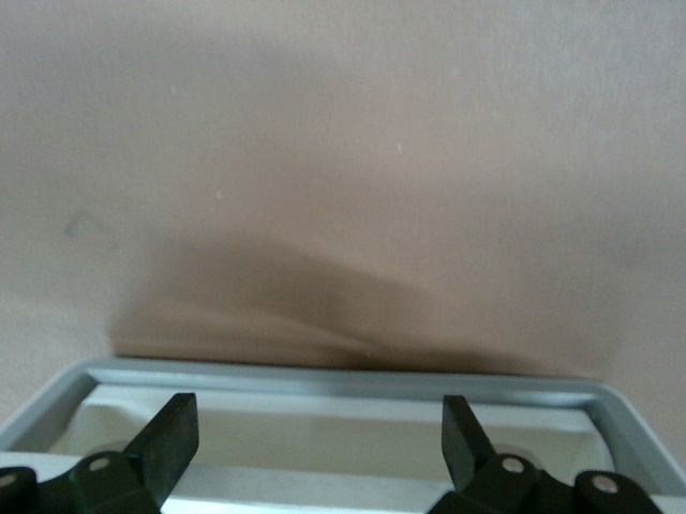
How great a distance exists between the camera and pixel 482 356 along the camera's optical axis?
0.21 metres

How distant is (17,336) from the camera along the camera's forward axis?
0.23 metres

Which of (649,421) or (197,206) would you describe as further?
(649,421)

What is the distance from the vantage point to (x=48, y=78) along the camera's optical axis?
0.17 metres

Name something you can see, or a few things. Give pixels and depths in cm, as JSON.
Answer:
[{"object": "drawer", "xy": [343, 379], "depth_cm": 21.0}]

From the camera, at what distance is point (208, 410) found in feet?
0.66

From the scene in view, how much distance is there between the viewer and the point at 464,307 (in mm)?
196

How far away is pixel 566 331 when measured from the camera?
0.646ft

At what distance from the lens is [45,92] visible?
171 millimetres

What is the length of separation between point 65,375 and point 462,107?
230mm

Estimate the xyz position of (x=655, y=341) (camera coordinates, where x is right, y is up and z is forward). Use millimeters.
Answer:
(146, -37, 194)

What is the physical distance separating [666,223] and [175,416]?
20.0 cm

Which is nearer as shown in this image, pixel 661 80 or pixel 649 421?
pixel 661 80

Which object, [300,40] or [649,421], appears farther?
[649,421]

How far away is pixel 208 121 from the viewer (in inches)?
6.67

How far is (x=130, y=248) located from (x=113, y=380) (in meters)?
0.07

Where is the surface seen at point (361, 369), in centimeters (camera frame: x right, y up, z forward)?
(0.8, -5.8, 22.0)

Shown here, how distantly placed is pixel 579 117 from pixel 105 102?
188 millimetres
